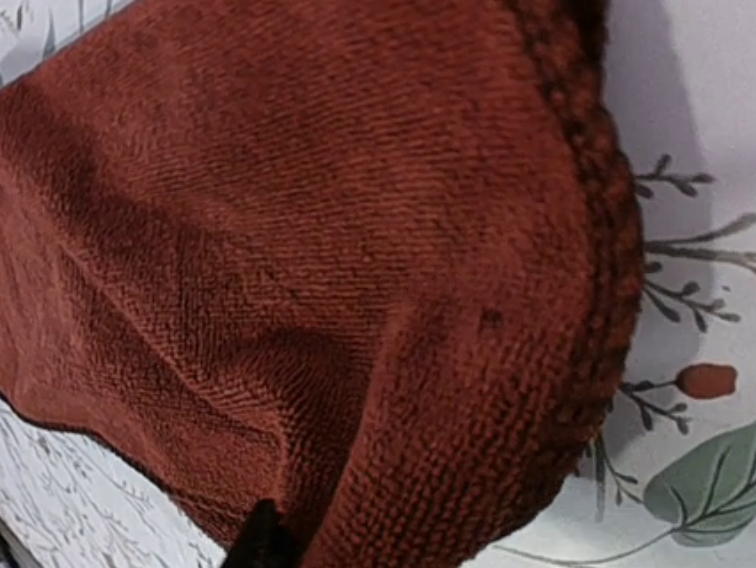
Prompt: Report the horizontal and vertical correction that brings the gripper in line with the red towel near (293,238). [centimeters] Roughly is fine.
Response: left 1 cm; up 4 cm

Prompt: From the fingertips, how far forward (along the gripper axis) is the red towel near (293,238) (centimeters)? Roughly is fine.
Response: 3 cm

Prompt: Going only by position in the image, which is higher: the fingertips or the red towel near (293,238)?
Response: the red towel near (293,238)

